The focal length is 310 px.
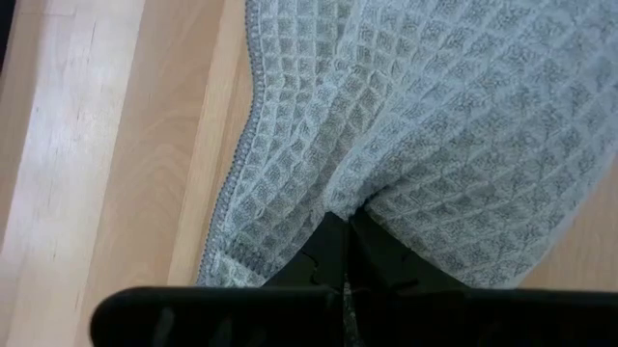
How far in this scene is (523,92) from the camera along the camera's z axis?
8.4cm

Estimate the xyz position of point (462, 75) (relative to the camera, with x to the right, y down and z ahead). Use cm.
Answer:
(4.3, -2.9, 8.8)

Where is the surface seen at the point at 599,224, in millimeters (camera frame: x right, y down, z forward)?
(83, 14, 90)

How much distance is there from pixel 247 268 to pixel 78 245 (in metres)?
0.085

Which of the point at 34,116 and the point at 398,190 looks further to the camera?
the point at 34,116

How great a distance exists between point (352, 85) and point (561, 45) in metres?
0.057

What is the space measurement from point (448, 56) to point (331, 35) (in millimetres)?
40

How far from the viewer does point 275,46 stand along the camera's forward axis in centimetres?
11.4

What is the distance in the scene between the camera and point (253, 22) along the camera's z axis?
11.7 cm

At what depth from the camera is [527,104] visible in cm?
8.4

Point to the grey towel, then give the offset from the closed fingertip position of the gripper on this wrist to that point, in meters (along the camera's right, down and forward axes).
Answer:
(356, 204), offset (0.004, -0.010, -0.013)

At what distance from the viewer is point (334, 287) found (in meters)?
0.061

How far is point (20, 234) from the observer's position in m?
0.146

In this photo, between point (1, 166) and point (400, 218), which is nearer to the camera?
point (400, 218)

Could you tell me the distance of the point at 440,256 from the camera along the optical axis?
94 mm

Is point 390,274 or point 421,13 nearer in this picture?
point 390,274

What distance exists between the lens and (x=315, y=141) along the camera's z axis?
106 millimetres

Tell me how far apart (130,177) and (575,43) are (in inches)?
6.32
